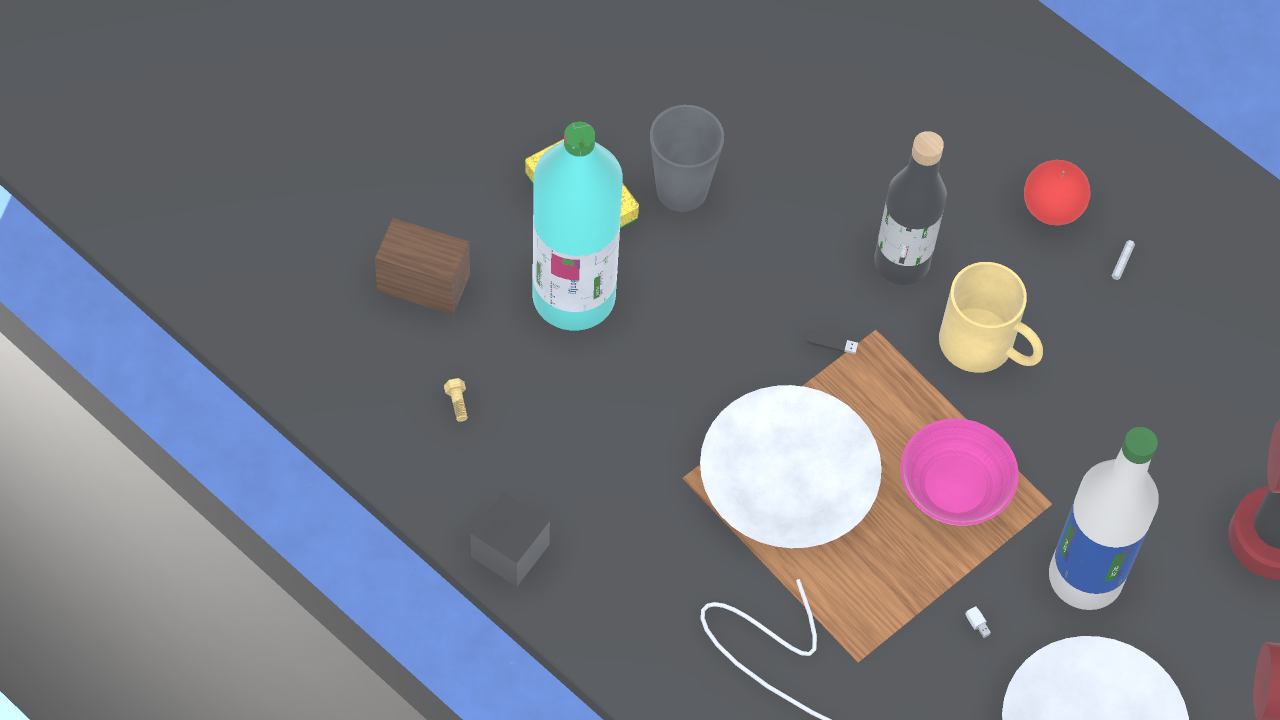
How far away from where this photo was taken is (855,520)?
3.00 meters

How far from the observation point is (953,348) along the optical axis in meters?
3.09

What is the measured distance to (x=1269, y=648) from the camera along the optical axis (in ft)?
8.61

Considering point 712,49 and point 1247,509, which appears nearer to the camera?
point 1247,509

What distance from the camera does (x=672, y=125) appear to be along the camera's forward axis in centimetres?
314.7

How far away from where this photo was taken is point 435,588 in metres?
3.91

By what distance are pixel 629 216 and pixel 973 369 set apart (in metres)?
0.40

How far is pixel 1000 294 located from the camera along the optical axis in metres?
3.10

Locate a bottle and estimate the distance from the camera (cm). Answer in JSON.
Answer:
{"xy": [576, 230], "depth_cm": 293.8}

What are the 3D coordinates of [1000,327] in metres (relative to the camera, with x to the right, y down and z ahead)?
(0.367, -0.033, 3.029)

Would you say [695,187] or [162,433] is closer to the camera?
[695,187]

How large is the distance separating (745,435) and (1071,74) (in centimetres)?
58.9

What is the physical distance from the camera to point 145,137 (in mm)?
3211

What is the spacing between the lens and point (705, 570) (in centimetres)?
299.3

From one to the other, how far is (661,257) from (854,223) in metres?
0.21

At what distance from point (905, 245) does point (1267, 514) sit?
46.1cm

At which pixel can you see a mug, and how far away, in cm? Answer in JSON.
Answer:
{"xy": [986, 319], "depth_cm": 313.8}

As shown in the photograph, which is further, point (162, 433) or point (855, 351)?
point (162, 433)

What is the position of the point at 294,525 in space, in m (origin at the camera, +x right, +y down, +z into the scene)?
(-0.458, 0.219, 3.942)
